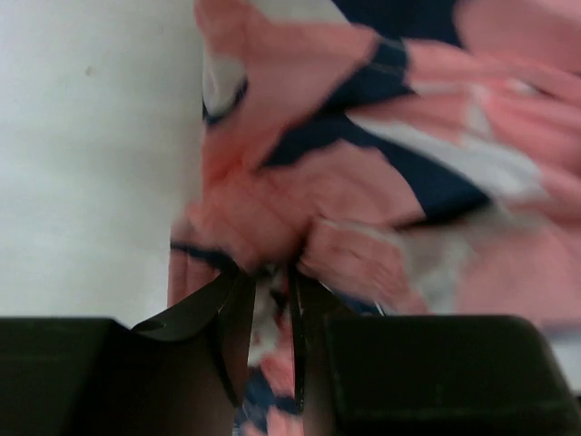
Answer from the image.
Q1. Give me the depth of pixel (508, 138). No need to be exact.
A1. 114 mm

Q2. Give me the range from the camera to pixel (472, 194). No need to be exact.
A2. 121 mm

Q3. camera to pixel (353, 62) distance pls
No need to be exact.
A3. 111 mm

Q4. Give the 3D distance separating pixel (33, 89) and pixel (311, 140). No need to be exact.
A4. 89 mm

Q5. Along the optical axis, what's the offset from pixel (33, 89) to pixel (40, 255)? No need to be exact.
A5. 53 mm

Q6. what is distance between pixel (353, 62) and pixel (472, 194)
No need to be exact.
A6. 60 mm

